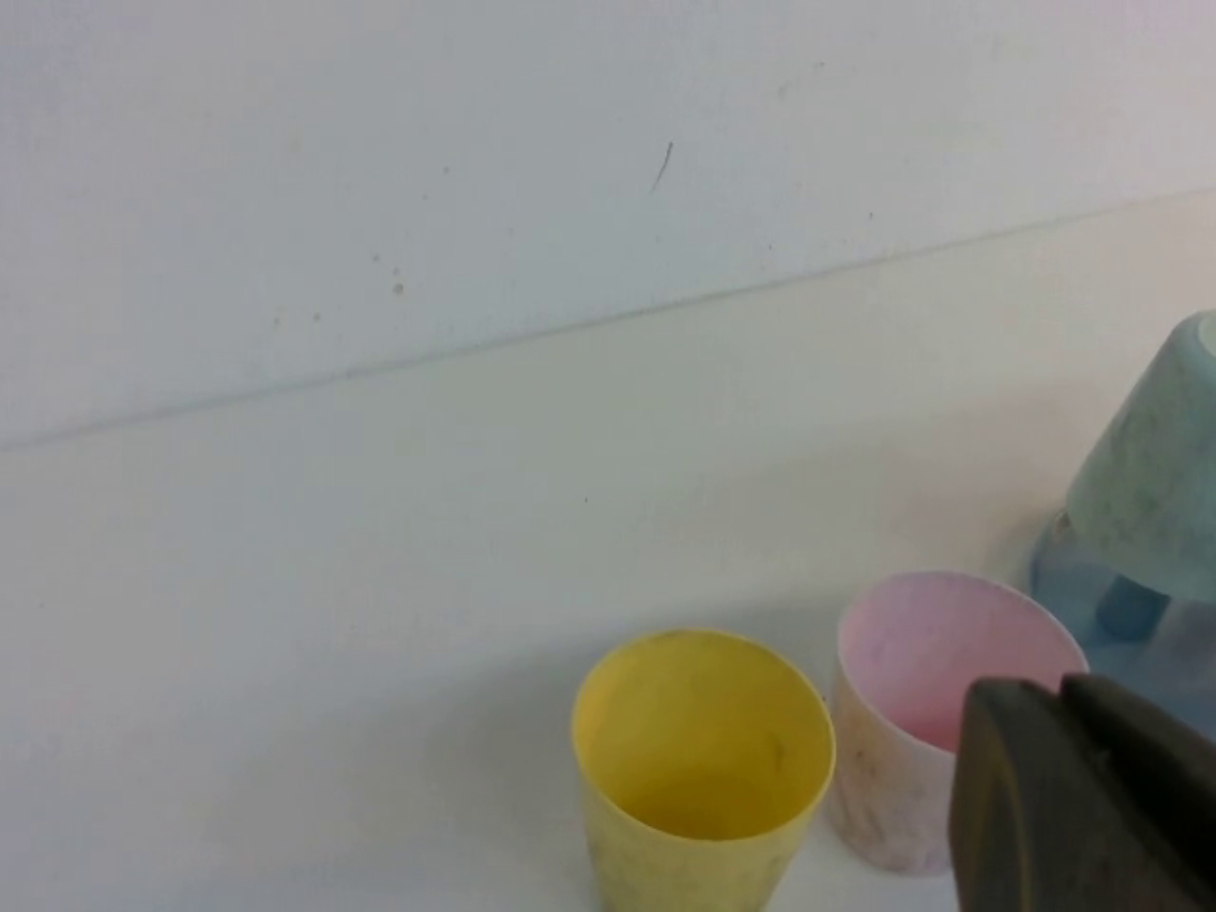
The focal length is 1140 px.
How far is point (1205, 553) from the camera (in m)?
0.404
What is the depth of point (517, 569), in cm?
52.1
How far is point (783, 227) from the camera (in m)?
0.670
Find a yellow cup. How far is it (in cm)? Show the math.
Location: (703, 772)
Edges: (580, 770), (833, 770)
Size in pixels = 833 - 580 = 253 px
True size ≈ 8.3 cm
Distance = focal length × true size / size in pixels = 1140 × 8.3 / 253 = 37.4 cm
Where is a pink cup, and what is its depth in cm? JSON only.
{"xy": [941, 715], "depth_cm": 42.5}
